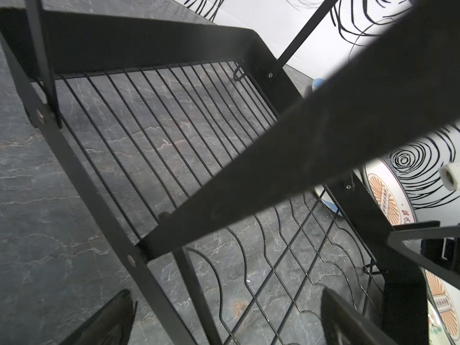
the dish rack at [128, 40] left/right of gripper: left
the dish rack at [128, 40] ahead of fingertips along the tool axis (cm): 15.1
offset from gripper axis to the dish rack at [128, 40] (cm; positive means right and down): -8.9, -11.2
